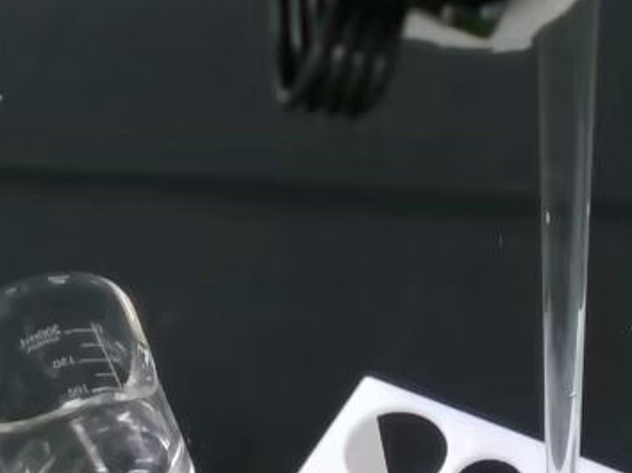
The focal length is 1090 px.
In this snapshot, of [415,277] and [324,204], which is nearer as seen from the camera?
[415,277]

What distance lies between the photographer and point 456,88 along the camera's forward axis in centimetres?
59.8

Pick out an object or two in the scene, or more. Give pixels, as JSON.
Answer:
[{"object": "clear beaker", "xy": [65, 425]}]

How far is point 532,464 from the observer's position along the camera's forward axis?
1.016 ft

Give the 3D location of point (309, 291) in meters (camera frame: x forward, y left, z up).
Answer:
(0.504, 0.003, -0.026)

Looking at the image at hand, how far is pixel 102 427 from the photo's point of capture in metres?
0.36

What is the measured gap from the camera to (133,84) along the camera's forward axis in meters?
0.64

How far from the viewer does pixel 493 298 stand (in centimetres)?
48.4

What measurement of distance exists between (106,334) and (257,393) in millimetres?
85

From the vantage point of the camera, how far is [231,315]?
50.2 cm

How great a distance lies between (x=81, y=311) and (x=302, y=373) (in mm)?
110

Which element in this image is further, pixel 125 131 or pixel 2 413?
pixel 125 131

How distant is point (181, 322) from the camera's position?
503 mm

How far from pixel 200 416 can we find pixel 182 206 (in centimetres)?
13.4

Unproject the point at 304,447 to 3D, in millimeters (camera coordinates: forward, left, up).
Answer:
(444, 4, -85)

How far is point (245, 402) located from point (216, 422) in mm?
14

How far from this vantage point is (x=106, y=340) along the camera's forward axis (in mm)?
409

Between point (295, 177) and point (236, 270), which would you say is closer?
point (236, 270)
